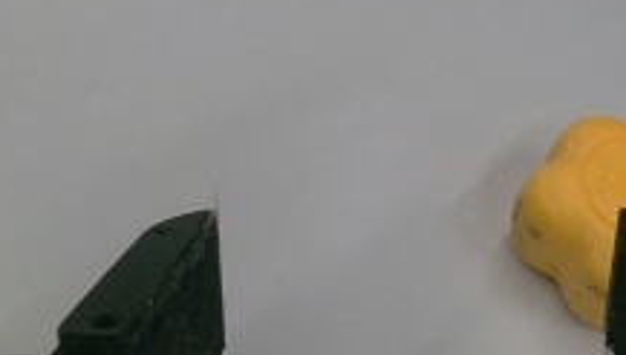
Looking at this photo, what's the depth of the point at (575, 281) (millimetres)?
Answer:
171 mm
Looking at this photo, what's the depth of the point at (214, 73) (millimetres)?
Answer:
249 mm
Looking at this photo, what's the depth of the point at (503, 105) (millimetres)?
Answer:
237 mm
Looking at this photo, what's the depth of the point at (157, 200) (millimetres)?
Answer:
213 mm
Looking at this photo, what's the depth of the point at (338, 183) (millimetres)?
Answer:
216 mm
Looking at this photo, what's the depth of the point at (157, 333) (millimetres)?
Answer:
75 mm
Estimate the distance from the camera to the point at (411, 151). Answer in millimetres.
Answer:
224 mm
